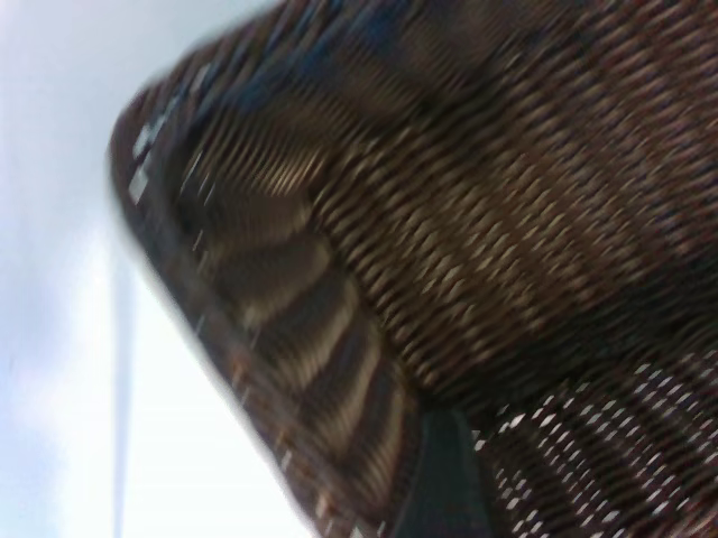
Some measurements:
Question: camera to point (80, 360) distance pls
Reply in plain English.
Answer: About 23.7 cm from the camera.

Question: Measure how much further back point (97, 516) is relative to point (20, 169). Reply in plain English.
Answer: Estimated 4.2 cm.

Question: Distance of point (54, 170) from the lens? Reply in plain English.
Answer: 22.3 cm or so.

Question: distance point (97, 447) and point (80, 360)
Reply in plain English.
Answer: That's roughly 4.3 cm.

